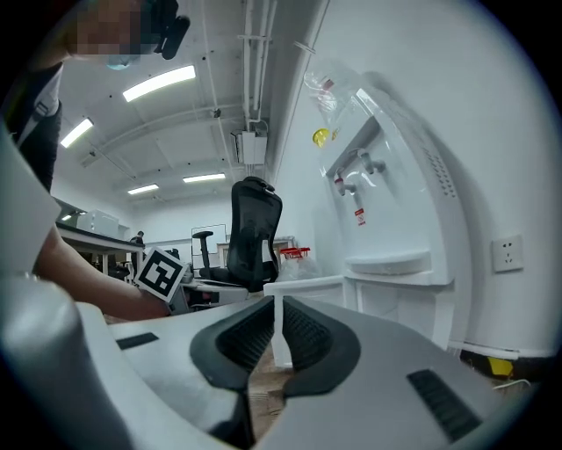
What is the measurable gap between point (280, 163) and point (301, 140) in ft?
3.593

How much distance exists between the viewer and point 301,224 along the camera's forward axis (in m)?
1.565

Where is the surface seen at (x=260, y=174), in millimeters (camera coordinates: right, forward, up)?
(-692, 4021, 1734)

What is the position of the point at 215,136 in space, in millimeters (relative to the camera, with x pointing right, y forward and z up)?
(-1600, 2623, 2221)

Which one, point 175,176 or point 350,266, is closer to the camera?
point 350,266

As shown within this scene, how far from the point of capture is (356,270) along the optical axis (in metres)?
0.308

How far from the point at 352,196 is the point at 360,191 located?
3.4cm

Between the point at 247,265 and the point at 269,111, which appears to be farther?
the point at 269,111

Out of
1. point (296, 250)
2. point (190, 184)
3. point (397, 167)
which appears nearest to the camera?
point (397, 167)

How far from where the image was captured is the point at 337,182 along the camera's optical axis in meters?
0.341

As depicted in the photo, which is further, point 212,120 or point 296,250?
point 212,120

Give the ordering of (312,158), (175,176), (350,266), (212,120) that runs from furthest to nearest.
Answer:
(175,176)
(212,120)
(312,158)
(350,266)

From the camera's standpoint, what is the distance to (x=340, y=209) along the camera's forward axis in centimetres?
39.7

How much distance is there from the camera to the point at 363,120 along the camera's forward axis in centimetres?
22.5

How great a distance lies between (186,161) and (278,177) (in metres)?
2.824

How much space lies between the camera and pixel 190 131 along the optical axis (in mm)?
2261

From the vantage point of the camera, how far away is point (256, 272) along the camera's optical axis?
2.624 ft

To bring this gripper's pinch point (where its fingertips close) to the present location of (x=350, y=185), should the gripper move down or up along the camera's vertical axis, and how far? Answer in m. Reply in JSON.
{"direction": "up", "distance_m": 0.176}

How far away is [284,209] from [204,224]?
3.155 meters

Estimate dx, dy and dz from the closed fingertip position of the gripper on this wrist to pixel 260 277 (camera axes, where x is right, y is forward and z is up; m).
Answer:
(-0.129, 0.693, -0.252)

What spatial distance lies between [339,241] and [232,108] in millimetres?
3162

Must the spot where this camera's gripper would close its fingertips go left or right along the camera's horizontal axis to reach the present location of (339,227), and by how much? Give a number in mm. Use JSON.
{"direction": "right", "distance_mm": 186}

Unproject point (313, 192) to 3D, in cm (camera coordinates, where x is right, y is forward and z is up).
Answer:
(29.2, 117.1, 33.7)

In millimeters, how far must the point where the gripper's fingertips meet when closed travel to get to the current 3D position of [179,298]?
157

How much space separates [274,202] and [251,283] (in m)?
0.632

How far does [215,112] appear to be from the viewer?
1.628 meters

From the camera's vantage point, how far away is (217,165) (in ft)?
11.519
